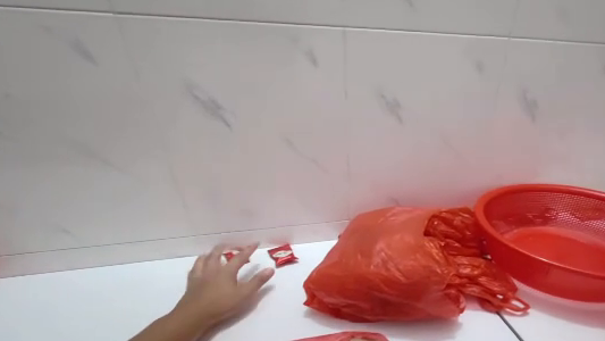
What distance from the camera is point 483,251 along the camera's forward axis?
1.786 feet

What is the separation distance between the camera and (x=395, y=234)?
17.48 inches

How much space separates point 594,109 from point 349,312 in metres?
0.65

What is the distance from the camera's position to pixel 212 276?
1.750 ft

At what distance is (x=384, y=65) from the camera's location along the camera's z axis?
0.52 metres

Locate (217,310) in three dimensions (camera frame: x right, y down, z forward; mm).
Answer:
(-100, 228, 465)

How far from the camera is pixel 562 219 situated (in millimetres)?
666

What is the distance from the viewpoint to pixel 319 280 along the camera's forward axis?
17.35 inches

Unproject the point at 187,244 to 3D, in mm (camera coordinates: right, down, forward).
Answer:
(-184, 169, 670)

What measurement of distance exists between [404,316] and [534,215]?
1.605 feet

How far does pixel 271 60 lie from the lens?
0.52 m

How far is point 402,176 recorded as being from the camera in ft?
2.05

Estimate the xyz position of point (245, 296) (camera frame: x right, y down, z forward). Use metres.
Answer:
(-0.073, 0.224, 0.500)

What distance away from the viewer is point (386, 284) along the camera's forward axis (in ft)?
1.29
